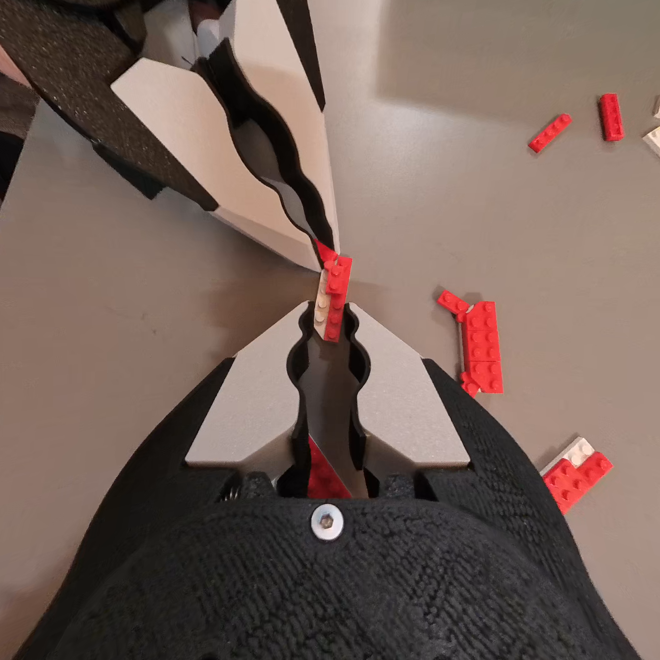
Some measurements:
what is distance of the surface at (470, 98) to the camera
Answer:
183 mm
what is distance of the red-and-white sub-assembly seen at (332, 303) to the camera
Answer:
152 mm
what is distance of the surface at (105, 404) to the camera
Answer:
144 mm
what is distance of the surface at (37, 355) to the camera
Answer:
147 mm
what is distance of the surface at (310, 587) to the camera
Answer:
43 mm
